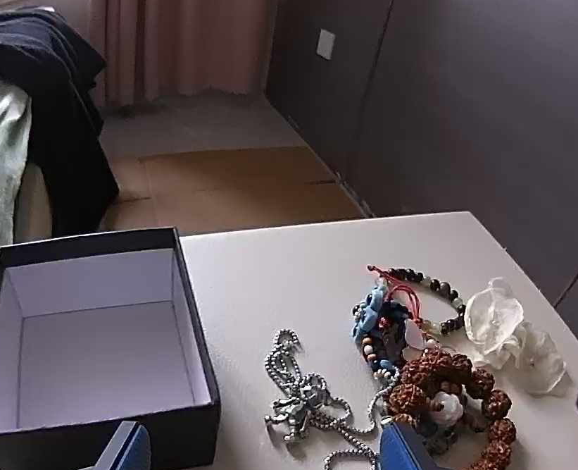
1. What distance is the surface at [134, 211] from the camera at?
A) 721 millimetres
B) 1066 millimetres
B
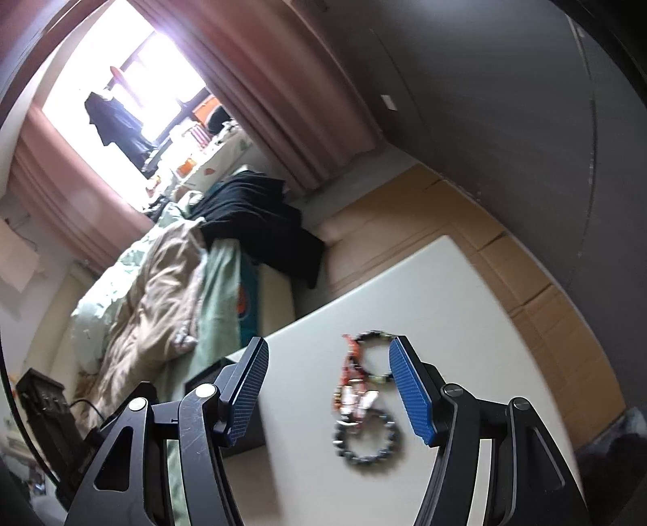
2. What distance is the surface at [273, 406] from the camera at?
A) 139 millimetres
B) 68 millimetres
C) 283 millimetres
C
